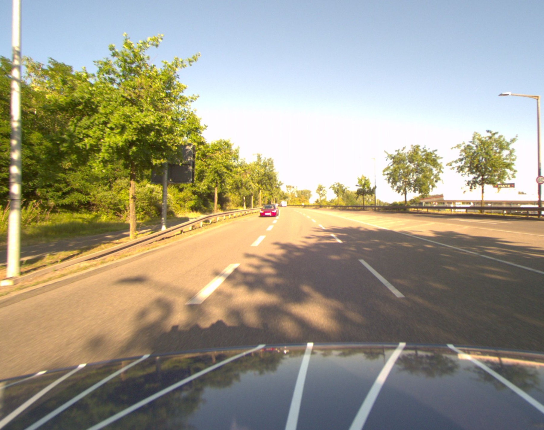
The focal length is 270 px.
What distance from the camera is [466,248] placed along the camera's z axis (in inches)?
318

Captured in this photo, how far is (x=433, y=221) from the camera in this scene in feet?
58.7

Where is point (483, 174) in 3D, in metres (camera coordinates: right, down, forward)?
(18.03, -3.46, 20.69)

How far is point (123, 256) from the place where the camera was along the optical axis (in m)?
9.19

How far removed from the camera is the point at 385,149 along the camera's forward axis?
113ft

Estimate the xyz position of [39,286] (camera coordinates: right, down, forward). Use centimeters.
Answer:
(-461, 144, 634)

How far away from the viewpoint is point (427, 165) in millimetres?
30809

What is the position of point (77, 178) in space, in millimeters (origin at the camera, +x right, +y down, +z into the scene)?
(-11844, -2300, 18875)

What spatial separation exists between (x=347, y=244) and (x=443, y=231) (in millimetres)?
6037

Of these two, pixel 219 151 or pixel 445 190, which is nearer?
pixel 219 151

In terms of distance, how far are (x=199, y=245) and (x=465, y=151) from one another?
23.0 meters

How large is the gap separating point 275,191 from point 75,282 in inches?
2052

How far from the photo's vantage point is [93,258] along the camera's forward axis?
809 cm

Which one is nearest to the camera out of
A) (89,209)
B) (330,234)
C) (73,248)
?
(73,248)

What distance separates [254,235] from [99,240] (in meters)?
6.78

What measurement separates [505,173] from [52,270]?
26.1 metres

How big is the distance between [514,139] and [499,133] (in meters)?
1.30

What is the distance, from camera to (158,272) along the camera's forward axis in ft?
24.9

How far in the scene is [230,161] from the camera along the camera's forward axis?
22.5m

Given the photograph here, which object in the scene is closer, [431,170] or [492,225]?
[492,225]

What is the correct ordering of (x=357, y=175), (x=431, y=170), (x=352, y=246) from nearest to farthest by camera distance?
(x=352, y=246) < (x=431, y=170) < (x=357, y=175)

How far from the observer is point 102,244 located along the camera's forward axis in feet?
39.0

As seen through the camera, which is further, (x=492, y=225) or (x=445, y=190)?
(x=445, y=190)
